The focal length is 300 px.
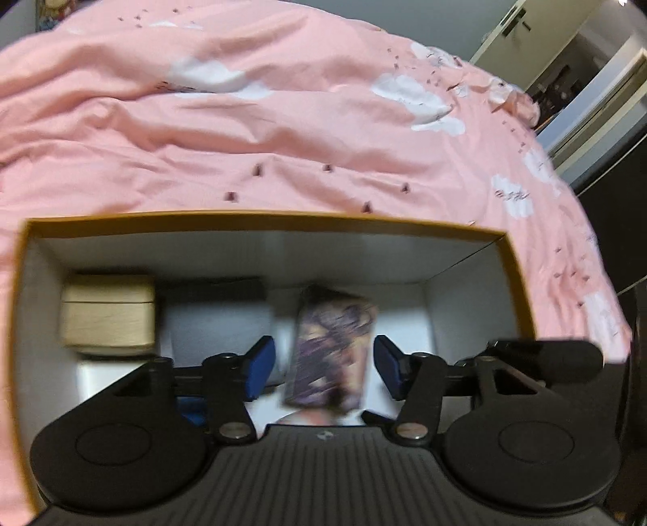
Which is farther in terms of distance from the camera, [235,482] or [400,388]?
[400,388]

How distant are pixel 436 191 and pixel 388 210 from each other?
4.17 inches

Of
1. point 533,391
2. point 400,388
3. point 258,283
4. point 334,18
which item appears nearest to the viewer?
point 533,391

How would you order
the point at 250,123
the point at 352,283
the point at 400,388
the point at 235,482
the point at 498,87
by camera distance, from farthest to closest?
the point at 498,87 → the point at 250,123 → the point at 352,283 → the point at 400,388 → the point at 235,482

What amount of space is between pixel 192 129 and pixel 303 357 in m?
0.242

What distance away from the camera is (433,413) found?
0.067 metres

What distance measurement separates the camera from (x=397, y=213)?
12.61 inches

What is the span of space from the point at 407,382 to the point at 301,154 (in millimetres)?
271

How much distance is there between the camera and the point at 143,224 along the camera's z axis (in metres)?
0.115

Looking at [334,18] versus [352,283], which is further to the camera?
[334,18]

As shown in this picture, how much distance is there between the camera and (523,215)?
488mm

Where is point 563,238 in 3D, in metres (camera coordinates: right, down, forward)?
(0.543, -0.073, 0.527)

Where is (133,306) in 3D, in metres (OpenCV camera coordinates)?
(-0.107, 0.020, 0.144)

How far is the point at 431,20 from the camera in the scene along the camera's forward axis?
1234mm

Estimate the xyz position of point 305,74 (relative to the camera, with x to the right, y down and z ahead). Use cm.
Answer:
(-2.5, -26.3, 34.5)

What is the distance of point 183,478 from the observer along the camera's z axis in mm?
43

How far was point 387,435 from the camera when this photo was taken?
2.42 inches

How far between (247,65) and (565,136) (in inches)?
126.72

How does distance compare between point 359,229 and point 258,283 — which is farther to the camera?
point 258,283

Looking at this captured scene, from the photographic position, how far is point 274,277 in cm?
20.4

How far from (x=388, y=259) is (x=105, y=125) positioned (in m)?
0.297

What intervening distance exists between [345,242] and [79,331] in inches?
6.43

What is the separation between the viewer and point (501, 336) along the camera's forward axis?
0.638 ft
